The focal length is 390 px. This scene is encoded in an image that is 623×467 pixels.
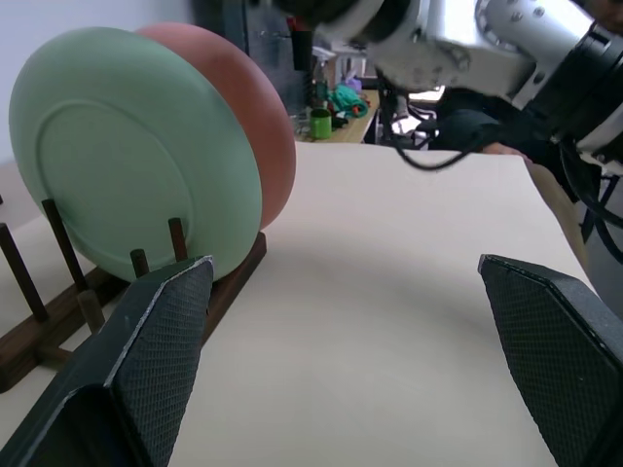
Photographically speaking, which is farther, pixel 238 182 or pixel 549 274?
pixel 238 182

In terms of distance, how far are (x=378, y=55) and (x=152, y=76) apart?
0.137 meters

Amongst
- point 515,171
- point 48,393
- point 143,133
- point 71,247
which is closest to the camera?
point 48,393

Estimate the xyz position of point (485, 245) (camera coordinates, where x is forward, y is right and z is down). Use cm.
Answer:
(39.3, 17.8, 0.9)

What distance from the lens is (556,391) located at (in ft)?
0.233

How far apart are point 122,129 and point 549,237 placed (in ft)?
1.358

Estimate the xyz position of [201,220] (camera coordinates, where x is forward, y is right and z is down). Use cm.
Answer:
(24.9, -7.1, -1.1)

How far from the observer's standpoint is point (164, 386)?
71 millimetres

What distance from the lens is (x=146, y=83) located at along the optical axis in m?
0.213

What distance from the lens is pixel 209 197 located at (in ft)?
0.786

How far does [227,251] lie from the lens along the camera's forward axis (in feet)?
0.874

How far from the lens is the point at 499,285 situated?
0.303 ft

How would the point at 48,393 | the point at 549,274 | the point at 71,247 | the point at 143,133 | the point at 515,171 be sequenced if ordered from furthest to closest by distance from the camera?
1. the point at 515,171
2. the point at 71,247
3. the point at 143,133
4. the point at 549,274
5. the point at 48,393

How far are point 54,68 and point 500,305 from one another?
26.3cm

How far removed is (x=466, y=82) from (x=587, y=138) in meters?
0.082

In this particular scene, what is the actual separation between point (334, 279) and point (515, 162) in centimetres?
44.0

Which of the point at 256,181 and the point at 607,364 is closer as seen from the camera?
the point at 607,364

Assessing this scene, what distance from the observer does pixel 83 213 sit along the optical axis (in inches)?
10.83

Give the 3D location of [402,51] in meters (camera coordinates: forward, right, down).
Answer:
(0.237, 0.056, -0.116)

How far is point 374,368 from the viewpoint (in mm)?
258

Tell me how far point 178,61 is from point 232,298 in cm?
18.1

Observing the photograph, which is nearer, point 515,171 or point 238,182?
point 238,182

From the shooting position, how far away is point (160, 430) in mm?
68
